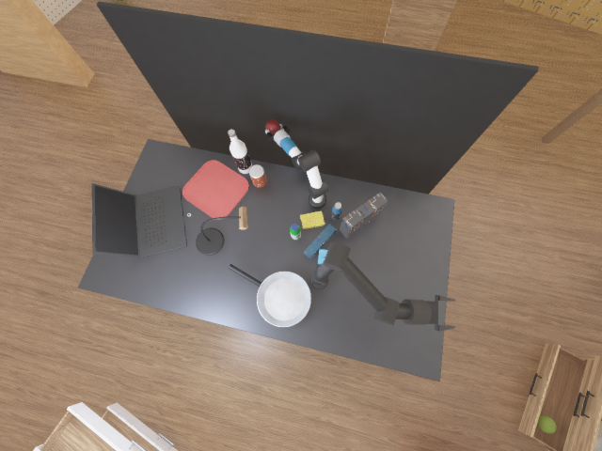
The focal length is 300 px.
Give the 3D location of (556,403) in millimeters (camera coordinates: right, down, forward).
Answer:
(1475, 1030, 1713)

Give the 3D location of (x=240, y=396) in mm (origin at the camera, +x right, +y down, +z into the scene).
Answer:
(-364, 1025, 1781)

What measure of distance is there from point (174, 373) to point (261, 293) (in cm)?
99.2

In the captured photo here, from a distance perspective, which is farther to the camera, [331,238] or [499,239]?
[499,239]

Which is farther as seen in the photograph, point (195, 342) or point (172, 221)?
point (195, 342)

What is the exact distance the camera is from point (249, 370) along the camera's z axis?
1.824 metres

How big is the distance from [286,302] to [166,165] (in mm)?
967

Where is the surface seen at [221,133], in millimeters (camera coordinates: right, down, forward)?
(-503, -581, 1877)

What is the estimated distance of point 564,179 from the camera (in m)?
2.175

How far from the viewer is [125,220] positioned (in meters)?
1.422

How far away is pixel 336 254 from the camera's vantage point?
2.693 ft

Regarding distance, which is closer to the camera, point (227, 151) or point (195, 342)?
point (195, 342)

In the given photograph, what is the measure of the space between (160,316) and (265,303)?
3.295ft

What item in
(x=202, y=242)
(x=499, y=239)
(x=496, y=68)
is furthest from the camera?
(x=499, y=239)

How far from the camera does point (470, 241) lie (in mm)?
2046

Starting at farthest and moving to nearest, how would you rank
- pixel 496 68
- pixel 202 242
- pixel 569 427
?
pixel 569 427 → pixel 202 242 → pixel 496 68

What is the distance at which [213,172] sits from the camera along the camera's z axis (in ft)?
5.140

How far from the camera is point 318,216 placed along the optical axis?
1.441 m

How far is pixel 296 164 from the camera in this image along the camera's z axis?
1.427m

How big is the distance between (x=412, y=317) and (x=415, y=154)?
1.031 m

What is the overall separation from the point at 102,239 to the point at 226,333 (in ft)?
3.139

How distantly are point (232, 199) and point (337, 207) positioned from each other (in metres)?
0.542

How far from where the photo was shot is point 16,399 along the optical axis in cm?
181.0
